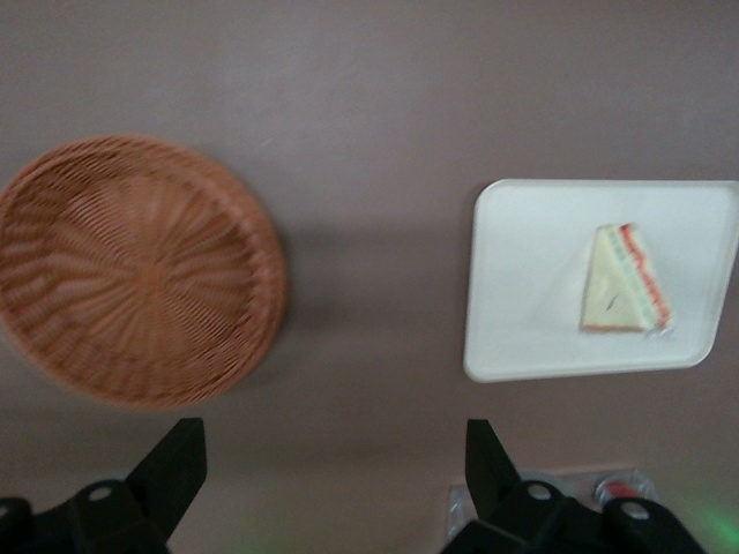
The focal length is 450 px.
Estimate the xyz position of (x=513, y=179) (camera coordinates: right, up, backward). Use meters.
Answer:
(0.171, 0.126, -0.544)

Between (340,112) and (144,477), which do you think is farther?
(340,112)

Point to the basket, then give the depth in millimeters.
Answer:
[132,270], 495 millimeters

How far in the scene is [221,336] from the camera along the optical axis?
20.64 inches

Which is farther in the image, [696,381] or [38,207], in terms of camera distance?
[696,381]

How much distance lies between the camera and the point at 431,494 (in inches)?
25.86

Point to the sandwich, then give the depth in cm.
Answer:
[620,283], 54.1 cm

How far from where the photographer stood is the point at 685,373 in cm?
66.7

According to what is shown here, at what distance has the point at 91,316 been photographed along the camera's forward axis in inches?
19.77

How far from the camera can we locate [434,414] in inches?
24.39

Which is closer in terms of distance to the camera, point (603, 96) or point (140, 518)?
point (140, 518)

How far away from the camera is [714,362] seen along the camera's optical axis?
669mm

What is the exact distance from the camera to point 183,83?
46.3 centimetres

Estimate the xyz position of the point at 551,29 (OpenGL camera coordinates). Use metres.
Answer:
(0.202, 0.287, -0.504)

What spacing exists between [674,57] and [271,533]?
0.812 meters

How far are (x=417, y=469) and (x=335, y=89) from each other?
513 millimetres

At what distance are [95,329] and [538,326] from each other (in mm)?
549

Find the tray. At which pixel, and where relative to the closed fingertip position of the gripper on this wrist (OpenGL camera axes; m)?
(519, 287), offset (0.203, 0.046, -0.421)

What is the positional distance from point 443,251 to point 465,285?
56mm

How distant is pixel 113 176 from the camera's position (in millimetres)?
463
